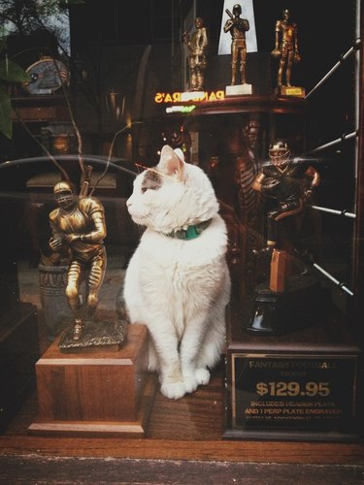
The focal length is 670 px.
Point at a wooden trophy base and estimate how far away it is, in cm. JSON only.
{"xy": [95, 390], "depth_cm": 96.9}
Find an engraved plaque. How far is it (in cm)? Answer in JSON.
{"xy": [291, 395], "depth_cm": 96.1}
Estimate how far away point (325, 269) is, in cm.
111.4
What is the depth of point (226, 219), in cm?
107.8
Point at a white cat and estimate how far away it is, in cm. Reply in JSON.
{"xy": [178, 272], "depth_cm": 101.3}
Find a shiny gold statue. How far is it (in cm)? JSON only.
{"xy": [82, 247], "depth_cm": 99.9}
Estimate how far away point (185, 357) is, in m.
1.064
